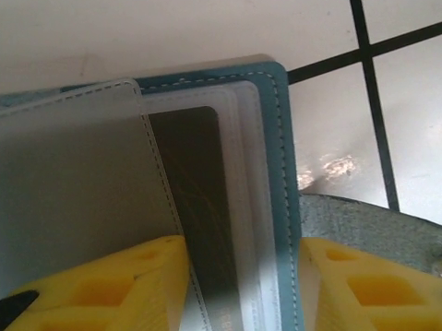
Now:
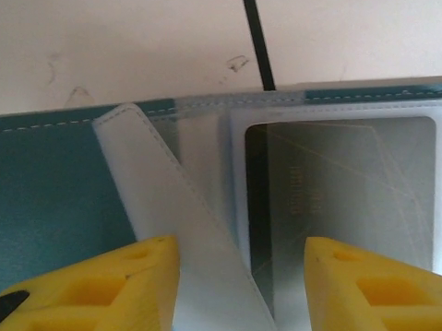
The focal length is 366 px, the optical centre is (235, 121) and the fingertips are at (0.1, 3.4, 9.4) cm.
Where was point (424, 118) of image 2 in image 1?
[204, 108]
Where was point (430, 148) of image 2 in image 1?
[215, 142]
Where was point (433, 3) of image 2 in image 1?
out of view
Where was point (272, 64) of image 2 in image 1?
out of view
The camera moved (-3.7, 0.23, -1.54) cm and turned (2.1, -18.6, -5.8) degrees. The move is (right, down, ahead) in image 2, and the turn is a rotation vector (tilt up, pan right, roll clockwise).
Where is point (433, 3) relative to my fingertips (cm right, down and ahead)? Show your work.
In image 1: out of view, so can't triangulate
Depth by eye ≈ 10.7 cm
Right of the camera = (x - centre x) × depth / focal length = (433 - 235) × 10.7 / 366 = 5.8 cm
Down from the camera = (y - centre y) × depth / focal length = (3 - 121) × 10.7 / 366 = -3.4 cm
Offset = (right, down, depth) - fingertips = (5.8, -3.4, 10.7) - (0.1, 3.4, 9.4) = (5.7, -6.8, 1.3) cm
Is that point where the fingertips would close? no
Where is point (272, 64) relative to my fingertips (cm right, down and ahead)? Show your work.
In image 1: out of view, so can't triangulate
Depth by eye ≈ 11.4 cm
Right of the camera = (x - centre x) × depth / focal length = (272 - 235) × 11.4 / 366 = 1.2 cm
Down from the camera = (y - centre y) × depth / focal length = (64 - 121) × 11.4 / 366 = -1.8 cm
Offset = (right, down, depth) - fingertips = (1.2, -1.8, 11.4) - (0.1, 3.4, 9.4) = (1.1, -5.2, 2.0) cm
Is that point where the fingertips would close? no
